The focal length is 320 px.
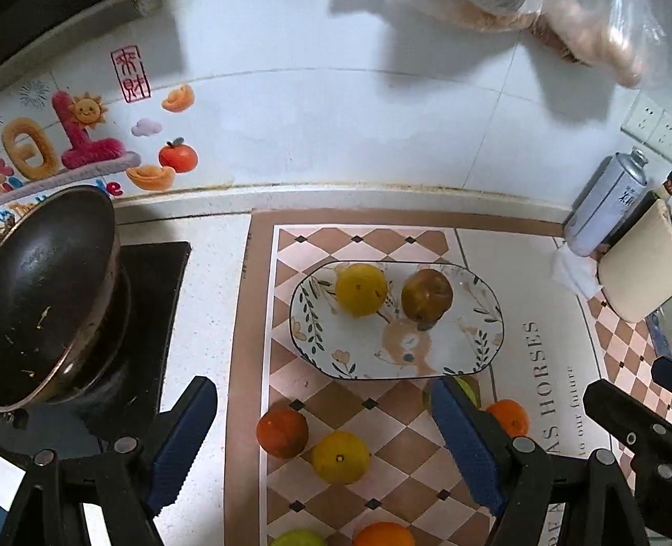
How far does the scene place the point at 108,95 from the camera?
29.4 centimetres

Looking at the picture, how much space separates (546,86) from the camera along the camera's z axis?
0.313 meters

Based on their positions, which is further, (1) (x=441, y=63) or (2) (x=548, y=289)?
(2) (x=548, y=289)

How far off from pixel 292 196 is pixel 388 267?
0.188 metres

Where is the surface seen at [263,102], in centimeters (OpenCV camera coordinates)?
(-8.9, -21.8, 35.5)

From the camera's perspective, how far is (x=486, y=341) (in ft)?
1.243

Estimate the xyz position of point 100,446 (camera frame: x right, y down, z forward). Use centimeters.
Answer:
(-30.3, 22.0, 27.8)

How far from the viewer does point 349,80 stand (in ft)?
1.102

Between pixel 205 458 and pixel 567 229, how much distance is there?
0.721 metres

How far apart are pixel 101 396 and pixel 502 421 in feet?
1.652

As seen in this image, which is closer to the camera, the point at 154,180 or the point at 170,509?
the point at 170,509

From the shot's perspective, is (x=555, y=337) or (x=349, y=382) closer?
(x=349, y=382)

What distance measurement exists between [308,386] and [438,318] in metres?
0.177

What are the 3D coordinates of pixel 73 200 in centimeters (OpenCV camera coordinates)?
(-36.5, -11.0, 32.4)

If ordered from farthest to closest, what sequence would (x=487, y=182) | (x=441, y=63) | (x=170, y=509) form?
(x=487, y=182), (x=441, y=63), (x=170, y=509)

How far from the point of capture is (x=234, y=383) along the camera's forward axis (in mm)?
351

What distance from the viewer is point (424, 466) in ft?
1.007

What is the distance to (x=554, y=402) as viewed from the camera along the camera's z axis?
347 mm

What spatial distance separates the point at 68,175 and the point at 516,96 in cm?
70.9

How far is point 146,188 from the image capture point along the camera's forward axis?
1.473 feet

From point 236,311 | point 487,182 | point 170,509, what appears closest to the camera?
point 170,509

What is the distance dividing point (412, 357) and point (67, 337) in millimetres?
456

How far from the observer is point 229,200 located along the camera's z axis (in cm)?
47.9
